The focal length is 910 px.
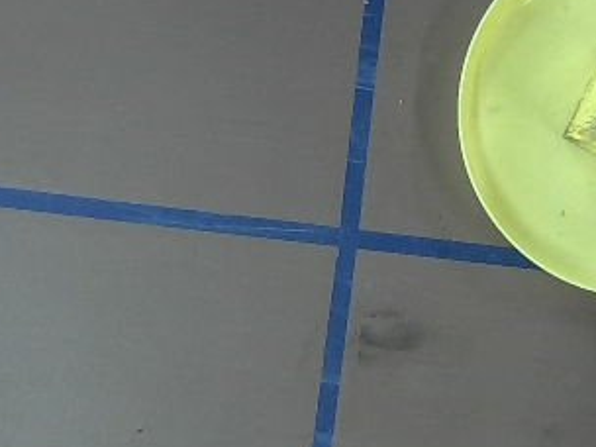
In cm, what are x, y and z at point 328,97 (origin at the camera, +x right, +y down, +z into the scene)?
(1.6, -6.4, 46.3)

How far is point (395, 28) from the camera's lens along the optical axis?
463 millimetres

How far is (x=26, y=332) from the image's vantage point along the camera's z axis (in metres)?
0.466

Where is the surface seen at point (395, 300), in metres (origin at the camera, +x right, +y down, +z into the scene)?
(0.050, 0.040, 0.462)

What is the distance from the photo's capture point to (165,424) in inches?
18.29

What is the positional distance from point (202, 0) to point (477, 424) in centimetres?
25.7

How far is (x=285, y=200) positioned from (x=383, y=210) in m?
0.050

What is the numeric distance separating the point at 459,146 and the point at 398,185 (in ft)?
0.123

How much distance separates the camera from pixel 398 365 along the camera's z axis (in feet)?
1.517

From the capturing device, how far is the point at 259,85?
0.464 m

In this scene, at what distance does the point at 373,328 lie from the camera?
463 mm

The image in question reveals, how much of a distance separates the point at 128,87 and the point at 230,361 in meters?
0.147

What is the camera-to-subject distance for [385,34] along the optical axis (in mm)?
463

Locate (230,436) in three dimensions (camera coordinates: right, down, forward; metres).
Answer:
(-0.034, 0.109, 0.464)

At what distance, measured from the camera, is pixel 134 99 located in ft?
1.526

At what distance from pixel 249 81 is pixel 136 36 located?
0.060m

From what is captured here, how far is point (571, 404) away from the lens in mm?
461

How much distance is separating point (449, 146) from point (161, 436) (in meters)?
0.208
